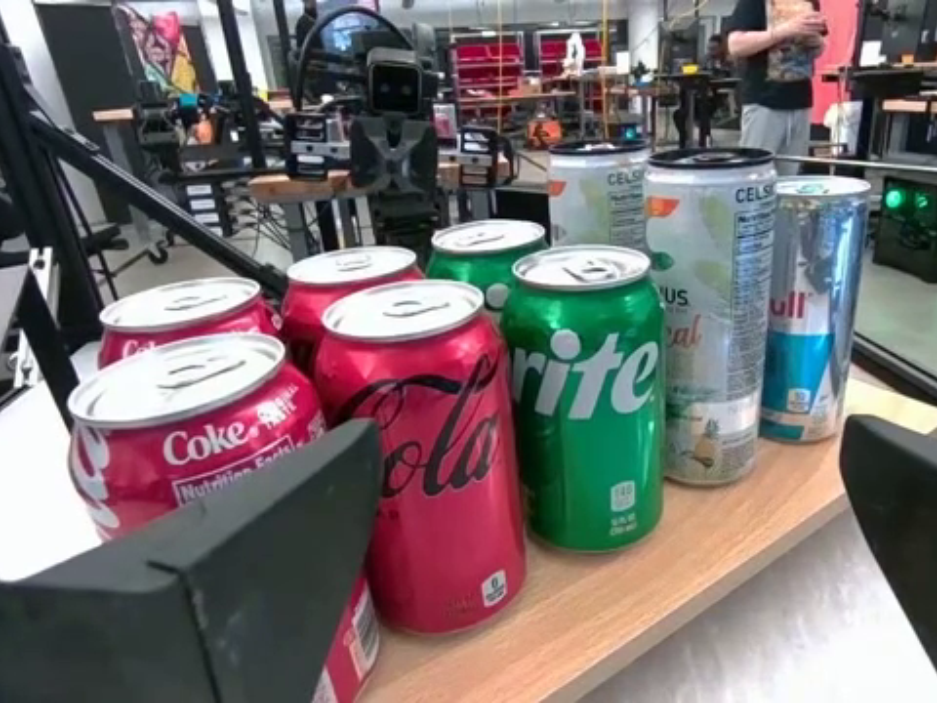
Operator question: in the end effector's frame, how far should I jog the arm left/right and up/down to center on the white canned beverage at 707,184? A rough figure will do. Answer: right by 5 centimetres, up by 3 centimetres
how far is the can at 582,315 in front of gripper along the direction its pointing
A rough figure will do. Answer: 13 centimetres
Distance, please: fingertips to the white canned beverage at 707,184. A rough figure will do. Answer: 18 centimetres
